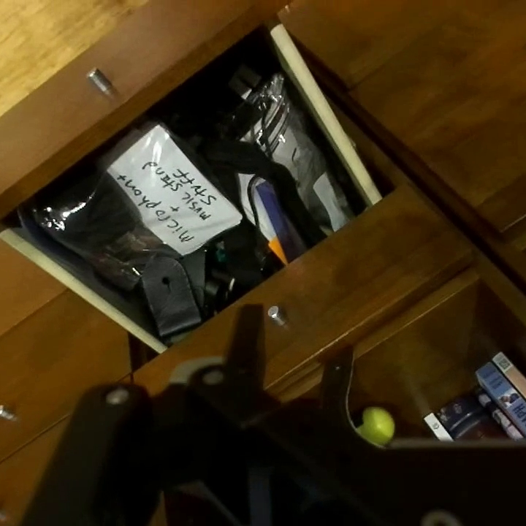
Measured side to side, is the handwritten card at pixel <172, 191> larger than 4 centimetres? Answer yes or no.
Yes.

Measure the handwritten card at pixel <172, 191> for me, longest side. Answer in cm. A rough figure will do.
12 centimetres.

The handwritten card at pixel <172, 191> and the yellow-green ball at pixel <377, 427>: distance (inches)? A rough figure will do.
12 inches.

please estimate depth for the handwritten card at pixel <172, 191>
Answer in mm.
496 millimetres.

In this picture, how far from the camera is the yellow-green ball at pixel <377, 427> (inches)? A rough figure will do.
20 inches.

